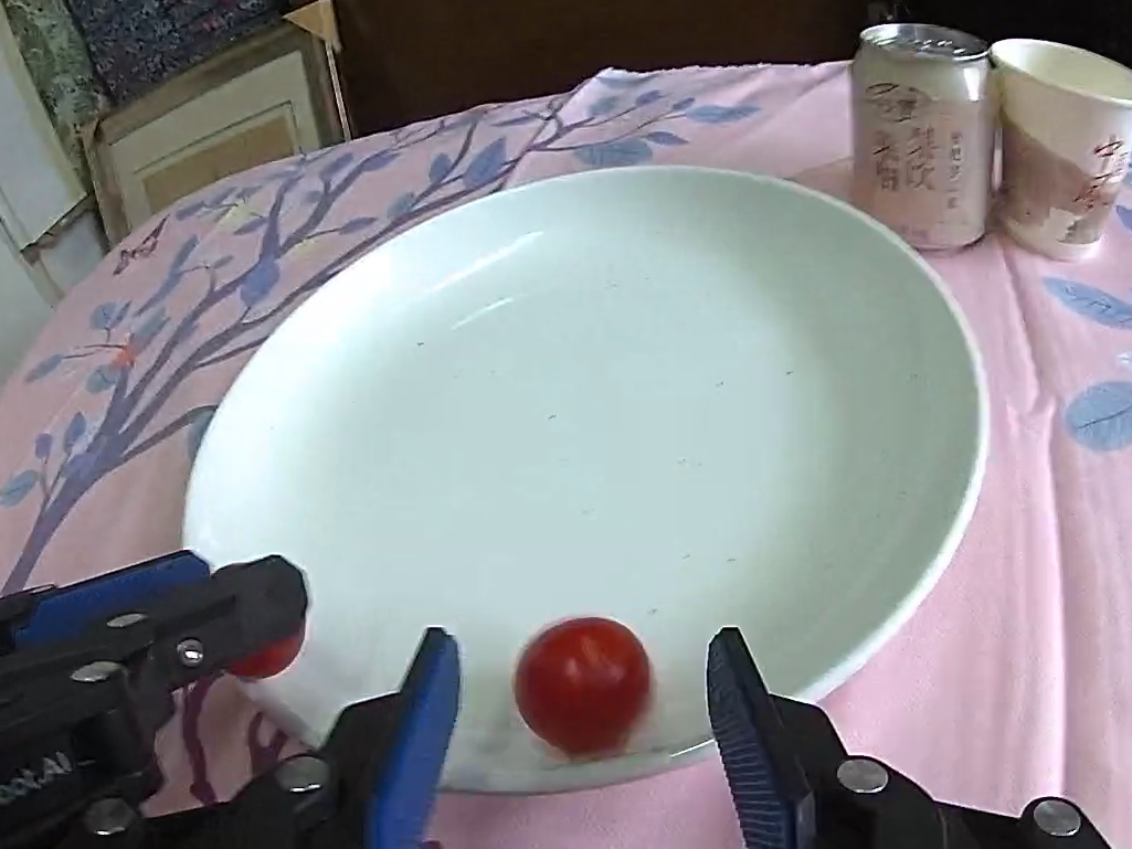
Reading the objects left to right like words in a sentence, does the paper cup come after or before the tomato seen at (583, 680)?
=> after
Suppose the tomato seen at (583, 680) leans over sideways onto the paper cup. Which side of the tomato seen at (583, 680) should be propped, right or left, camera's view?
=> right
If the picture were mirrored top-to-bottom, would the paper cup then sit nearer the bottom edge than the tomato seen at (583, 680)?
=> yes
